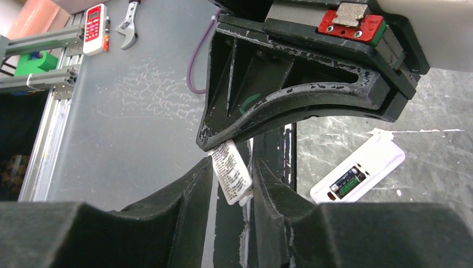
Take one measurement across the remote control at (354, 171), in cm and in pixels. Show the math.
True span ≈ 4.7 cm
Endpoints: (345, 160), (369, 189)
Span in pixels = √((369 - 345)² + (189 - 160)²) = 38 px
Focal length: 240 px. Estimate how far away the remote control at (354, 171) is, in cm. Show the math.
Depth = focal length × true span / span in pixels = 240 × 4.7 / 38 = 29.7 cm
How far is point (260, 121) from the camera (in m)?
0.136
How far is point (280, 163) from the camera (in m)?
0.375
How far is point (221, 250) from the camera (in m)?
0.362
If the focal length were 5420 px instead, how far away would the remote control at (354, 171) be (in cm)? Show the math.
Depth = focal length × true span / span in pixels = 5420 × 4.7 / 38 = 670.4 cm
